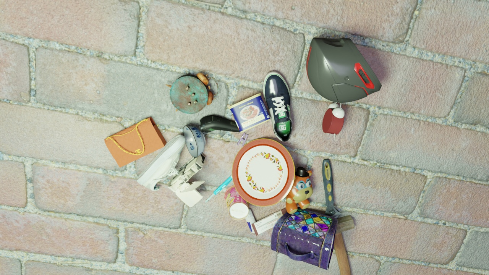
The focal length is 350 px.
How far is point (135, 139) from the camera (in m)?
1.141
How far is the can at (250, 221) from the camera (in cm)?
132.0
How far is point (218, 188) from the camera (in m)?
1.269
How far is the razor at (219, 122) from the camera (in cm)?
118.0
